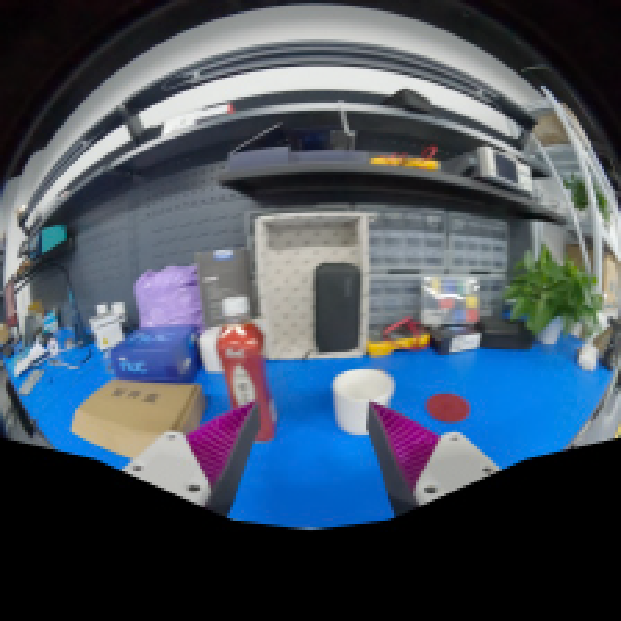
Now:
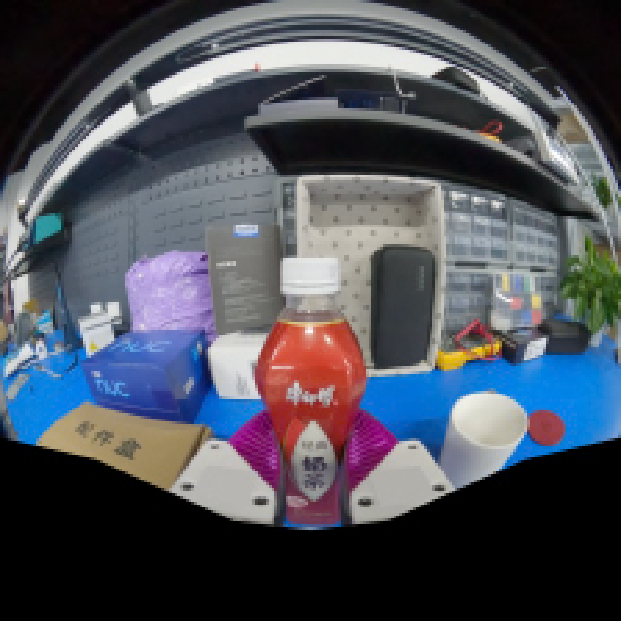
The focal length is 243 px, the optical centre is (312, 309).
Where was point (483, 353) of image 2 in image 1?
[409, 344]
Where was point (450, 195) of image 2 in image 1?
[385, 217]
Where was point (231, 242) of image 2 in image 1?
[213, 263]
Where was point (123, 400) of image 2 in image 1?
[141, 375]
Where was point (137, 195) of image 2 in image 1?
[136, 212]
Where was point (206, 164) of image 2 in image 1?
[193, 189]
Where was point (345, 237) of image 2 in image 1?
[295, 256]
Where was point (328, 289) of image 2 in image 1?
[241, 314]
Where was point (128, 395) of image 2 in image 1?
[146, 370]
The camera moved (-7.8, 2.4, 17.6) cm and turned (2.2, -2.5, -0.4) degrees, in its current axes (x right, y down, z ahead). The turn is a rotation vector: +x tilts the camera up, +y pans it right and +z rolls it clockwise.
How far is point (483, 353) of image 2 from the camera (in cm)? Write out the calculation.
In image 1: (409, 344)
Lens distortion: too large to triangulate
Depth ≈ 40.2 cm
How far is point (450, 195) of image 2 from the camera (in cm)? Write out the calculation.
In image 1: (385, 217)
Lens distortion: too large to triangulate
Depth ≈ 42.4 cm
